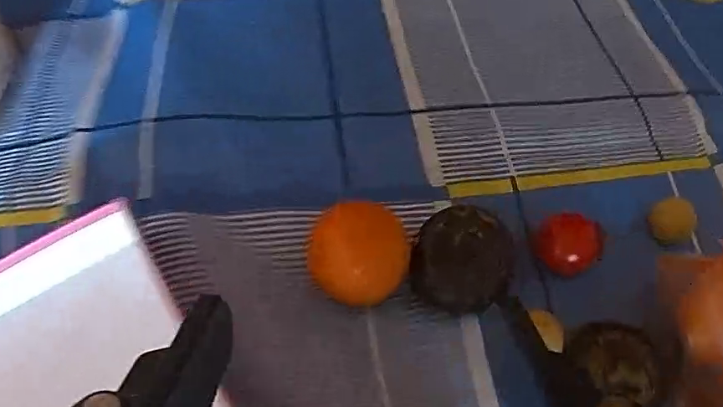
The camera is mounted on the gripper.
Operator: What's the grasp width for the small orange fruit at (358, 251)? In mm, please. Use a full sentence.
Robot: To grasp the small orange fruit at (358, 251), the gripper must open about 37 millimetres.
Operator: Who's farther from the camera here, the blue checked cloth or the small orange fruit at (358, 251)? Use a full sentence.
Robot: Of the blue checked cloth and the small orange fruit at (358, 251), the one sitting further away is the blue checked cloth.
